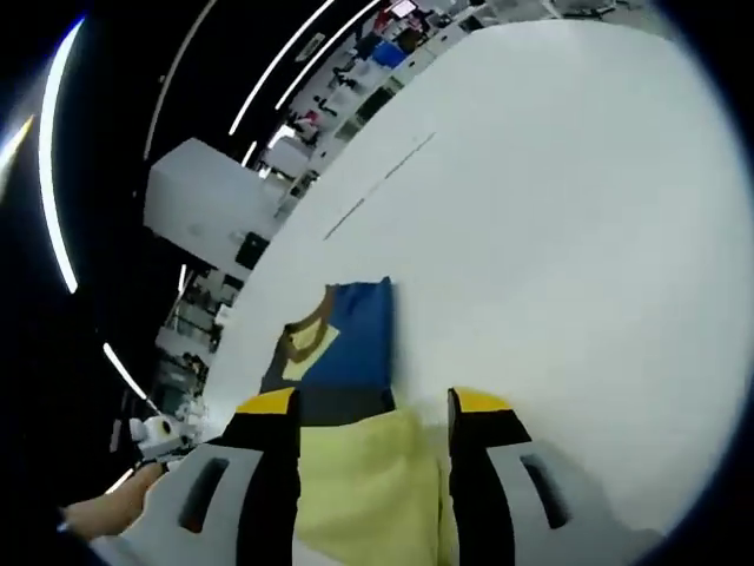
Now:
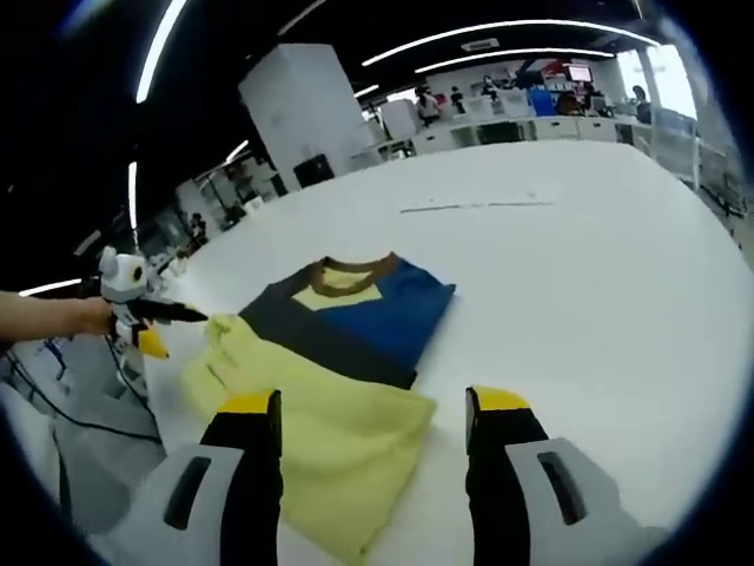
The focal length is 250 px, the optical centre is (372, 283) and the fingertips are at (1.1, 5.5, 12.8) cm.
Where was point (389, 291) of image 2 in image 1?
[342, 322]
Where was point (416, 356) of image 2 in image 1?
[385, 369]
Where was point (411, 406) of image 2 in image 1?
[400, 426]
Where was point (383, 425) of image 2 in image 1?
[384, 456]
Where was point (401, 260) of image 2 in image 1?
[336, 287]
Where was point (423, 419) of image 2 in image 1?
[414, 435]
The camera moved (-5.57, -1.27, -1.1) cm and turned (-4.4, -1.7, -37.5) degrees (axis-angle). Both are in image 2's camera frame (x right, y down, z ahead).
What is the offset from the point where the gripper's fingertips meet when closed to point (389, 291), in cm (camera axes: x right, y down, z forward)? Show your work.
Same point in image 1: (342, 322)
Lens distortion: small
With the camera's turn undone = (342, 322) rotated by (4.4, 1.7, 37.5) degrees = (338, 280)
Disparity in x = 338 - 389 = -51 px
Pixels from centre = 338 - 372 = -34 px
Depth = (focal length × move right - pixels from centre × move ahead) / disparity = (250 × (-5.57) - (-34) × (-1.1)) / (-51) = (-1392.5 - 37.4) / (-51) = -1429.9 / (-51) = 28.0 cm
Right of the camera = (x - centre x) × depth / focal length = (389 - 372) × 28.0 / 250 = 1.9 cm
Down from the camera = (y - centre y) × depth / focal length = (291 - 283) × 28.0 / 250 = 0.9 cm
Offset = (right, down, depth) - fingertips = (1.9, 0.9, 28.0) - (1.1, 5.5, 12.8) = (0.8, -4.6, 15.2) cm
Between the fingers? no
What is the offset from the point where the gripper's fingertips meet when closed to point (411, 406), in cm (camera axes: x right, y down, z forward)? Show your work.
Same point in image 1: (400, 426)
Lens distortion: too large to triangulate
Estimated depth ≈ 14.9 cm
Right of the camera ≈ 2.6 cm
Down from the camera ≈ 8.1 cm
Offset = (right, down, depth) - fingertips = (2.6, 8.1, 14.9) - (1.1, 5.5, 12.8) = (1.5, 2.6, 2.1) cm
Between the fingers? no
